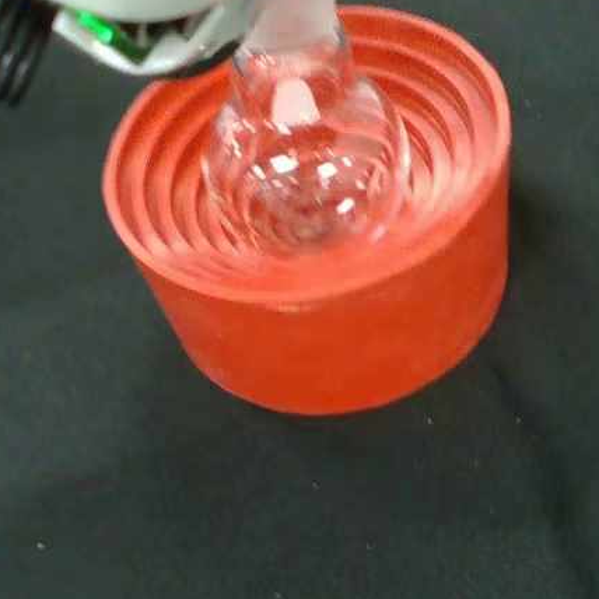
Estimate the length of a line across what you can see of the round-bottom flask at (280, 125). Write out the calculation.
Physical size ≈ 4.1 cm
Opposite edges: (209, 150), (378, 91)
Size in the image = √((378 − 209)² + (150 − 91)²) = 179 px
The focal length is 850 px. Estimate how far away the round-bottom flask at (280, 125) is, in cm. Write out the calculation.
Distance = focal length × physical size / size in the image = 850 × 4.1 / 179 = 19.5 cm
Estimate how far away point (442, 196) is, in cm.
19.4
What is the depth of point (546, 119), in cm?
25.4
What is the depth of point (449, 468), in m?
0.196
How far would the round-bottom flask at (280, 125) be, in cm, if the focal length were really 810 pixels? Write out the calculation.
Distance = focal length × physical size / size in the image = 810 × 4.1 / 179 = 18.6 cm
